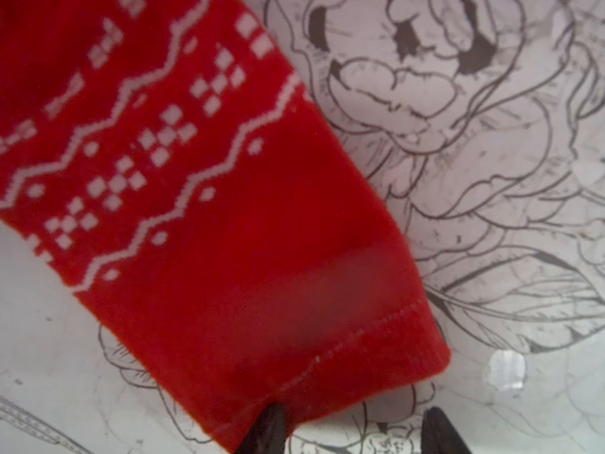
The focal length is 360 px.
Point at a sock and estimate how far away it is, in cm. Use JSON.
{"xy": [62, 39], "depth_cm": 7.8}
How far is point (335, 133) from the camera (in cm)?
8.6
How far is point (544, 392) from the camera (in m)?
0.098
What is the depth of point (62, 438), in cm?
11.7
